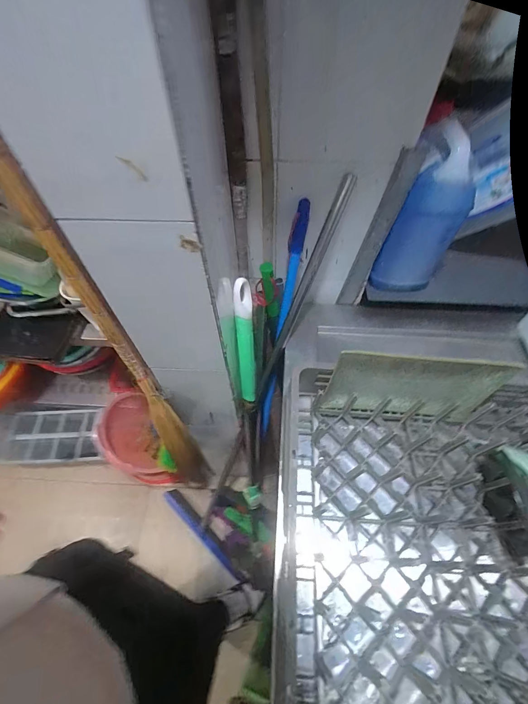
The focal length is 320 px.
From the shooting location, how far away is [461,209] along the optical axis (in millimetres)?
520

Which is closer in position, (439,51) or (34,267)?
(439,51)

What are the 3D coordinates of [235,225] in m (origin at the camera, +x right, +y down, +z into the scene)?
(-0.050, -0.222, 0.570)

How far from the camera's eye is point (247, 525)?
1.142m

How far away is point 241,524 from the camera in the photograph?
1.154m

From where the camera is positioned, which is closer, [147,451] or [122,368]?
[147,451]

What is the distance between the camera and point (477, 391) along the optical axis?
1.740 ft

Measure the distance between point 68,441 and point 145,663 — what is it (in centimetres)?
82.2

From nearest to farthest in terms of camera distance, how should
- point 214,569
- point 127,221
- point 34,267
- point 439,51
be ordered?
point 127,221, point 439,51, point 34,267, point 214,569

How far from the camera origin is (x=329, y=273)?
67.1 centimetres

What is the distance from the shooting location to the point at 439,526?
514 mm

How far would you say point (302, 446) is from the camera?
568mm

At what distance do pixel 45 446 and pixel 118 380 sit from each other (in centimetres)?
40.0

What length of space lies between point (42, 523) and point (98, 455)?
31.8 centimetres

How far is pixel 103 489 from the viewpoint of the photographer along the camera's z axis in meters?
1.324

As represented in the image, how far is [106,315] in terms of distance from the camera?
0.483 meters

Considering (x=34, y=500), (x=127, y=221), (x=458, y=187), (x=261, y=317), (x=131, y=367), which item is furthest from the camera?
(x=34, y=500)

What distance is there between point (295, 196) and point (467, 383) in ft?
1.361

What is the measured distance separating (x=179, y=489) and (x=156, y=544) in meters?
0.206

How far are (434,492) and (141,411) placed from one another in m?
1.040

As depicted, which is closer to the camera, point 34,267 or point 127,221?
point 127,221

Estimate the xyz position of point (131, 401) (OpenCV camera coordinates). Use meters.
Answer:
(-0.515, 0.191, 1.258)

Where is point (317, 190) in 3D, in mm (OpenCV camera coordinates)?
(86, -261, 522)
